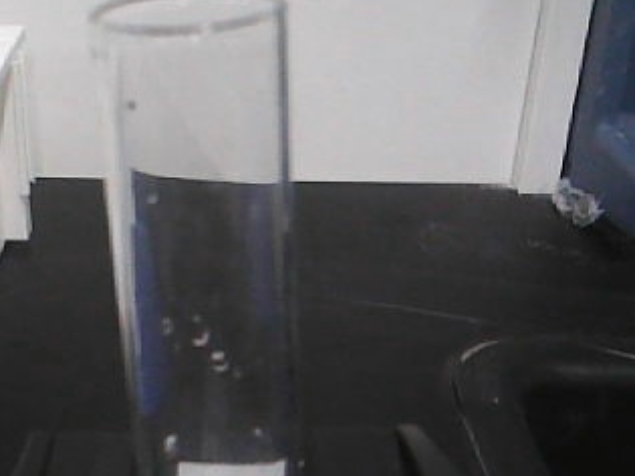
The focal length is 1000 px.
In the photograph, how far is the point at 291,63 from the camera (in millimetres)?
593

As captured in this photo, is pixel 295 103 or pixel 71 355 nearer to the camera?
pixel 71 355

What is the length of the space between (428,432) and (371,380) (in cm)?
4.1

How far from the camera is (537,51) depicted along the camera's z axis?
1.960 feet

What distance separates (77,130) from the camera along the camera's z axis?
600mm

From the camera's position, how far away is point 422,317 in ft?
1.60

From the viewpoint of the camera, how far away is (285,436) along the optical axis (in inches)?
4.10

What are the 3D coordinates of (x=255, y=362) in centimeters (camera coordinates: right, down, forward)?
(-0.6, 1.3, 10.1)

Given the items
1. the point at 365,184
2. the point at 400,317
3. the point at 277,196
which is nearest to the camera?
the point at 277,196

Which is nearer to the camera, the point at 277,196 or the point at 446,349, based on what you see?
the point at 277,196

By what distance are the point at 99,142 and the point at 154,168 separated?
52.6 cm

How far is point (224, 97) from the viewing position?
0.10 m

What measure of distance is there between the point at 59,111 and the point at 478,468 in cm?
33.8

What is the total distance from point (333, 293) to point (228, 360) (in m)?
0.40

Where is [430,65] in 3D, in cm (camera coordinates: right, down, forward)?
(6.6, -10.1, 60.0)

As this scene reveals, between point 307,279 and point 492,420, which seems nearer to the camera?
point 492,420

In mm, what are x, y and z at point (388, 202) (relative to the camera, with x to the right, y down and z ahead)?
(42, -21, 604)

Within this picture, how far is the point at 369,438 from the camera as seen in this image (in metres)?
0.11

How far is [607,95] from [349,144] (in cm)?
14.7

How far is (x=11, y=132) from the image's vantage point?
19.54 inches

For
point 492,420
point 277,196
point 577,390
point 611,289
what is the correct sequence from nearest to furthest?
point 277,196, point 492,420, point 577,390, point 611,289

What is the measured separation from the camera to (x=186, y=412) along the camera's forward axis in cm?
10.0
